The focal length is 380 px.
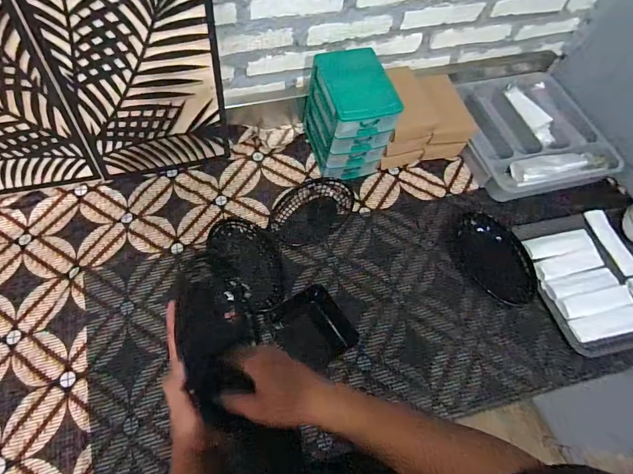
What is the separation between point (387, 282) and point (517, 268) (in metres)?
0.262

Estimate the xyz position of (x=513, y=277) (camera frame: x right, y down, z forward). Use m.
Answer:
(0.388, 0.080, 0.809)

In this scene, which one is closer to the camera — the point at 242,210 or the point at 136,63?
the point at 136,63

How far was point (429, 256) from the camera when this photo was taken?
831 millimetres

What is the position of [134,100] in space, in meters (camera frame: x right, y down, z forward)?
(-0.361, -0.271, 0.707)

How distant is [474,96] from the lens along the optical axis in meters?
0.986

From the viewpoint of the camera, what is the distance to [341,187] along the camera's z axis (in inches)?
34.11

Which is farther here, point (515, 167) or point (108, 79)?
point (515, 167)

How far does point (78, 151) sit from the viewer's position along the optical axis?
0.740 m

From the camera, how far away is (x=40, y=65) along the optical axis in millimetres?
589

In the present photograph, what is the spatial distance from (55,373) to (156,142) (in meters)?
0.494

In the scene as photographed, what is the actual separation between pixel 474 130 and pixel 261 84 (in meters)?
0.523

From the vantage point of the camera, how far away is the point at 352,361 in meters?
0.700

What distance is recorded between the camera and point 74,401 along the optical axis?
0.593 m

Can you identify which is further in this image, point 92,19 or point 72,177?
point 72,177

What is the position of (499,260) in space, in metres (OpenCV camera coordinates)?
(0.368, 0.048, 0.822)

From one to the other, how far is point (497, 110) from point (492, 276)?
455 millimetres

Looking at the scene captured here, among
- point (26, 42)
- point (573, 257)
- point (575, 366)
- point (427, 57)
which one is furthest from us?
point (427, 57)

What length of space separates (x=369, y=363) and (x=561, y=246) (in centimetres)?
48.1

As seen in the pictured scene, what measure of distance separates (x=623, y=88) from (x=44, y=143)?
5.265 ft

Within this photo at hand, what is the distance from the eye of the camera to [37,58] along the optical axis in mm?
581

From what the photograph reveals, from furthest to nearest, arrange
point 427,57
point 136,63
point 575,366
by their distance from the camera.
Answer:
point 427,57, point 575,366, point 136,63

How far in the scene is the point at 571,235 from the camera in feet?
2.855
